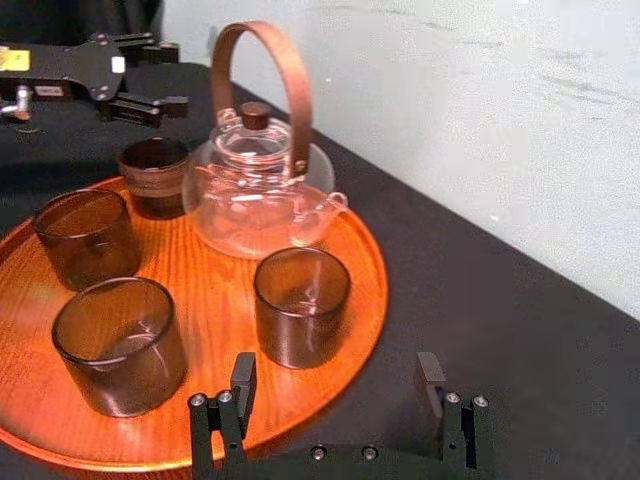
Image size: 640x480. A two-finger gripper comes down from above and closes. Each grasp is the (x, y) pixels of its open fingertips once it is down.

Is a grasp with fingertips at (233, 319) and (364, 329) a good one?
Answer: Yes

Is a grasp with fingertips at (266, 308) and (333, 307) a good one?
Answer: No

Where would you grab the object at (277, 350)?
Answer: [[240, 303], [360, 310]]

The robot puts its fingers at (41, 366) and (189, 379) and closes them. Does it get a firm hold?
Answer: Yes

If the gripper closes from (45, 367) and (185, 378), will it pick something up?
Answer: Yes

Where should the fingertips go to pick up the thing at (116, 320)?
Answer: [[47, 381], [195, 319]]

